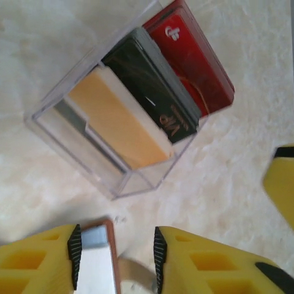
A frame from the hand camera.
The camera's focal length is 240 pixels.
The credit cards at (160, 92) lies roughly 11.4cm from the fingertips.
